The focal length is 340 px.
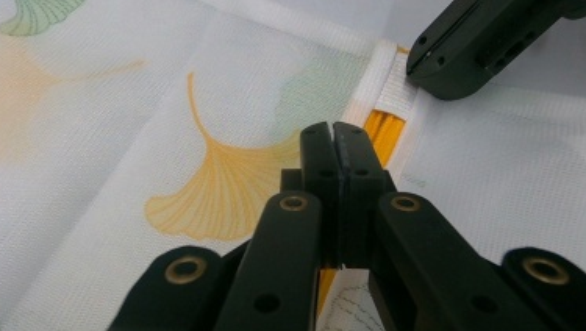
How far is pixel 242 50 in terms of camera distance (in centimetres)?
12.7

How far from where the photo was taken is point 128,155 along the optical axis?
11.3cm

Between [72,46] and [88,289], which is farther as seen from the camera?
[72,46]

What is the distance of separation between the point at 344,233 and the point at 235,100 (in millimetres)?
66

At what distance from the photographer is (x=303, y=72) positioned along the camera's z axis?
0.407ft

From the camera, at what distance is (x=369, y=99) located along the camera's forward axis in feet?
0.389

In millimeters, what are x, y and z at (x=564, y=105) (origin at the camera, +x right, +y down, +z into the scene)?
(93, -21, 111)

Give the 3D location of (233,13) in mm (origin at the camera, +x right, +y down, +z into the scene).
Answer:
(-23, -60, 133)

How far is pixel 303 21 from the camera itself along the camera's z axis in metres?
0.133

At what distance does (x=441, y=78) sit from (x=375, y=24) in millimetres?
43

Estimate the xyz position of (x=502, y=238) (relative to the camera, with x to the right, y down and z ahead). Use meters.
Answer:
(0.068, 0.024, 0.107)

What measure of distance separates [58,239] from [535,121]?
160 millimetres

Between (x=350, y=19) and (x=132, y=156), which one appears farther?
(x=350, y=19)

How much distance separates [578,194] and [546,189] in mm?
10

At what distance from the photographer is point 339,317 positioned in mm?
97

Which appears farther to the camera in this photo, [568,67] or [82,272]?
[568,67]

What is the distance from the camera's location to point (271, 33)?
0.426 ft

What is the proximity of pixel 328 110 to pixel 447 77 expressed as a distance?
40 mm

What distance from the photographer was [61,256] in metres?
0.102

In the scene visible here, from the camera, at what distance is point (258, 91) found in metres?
0.121

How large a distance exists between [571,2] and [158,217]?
0.131m
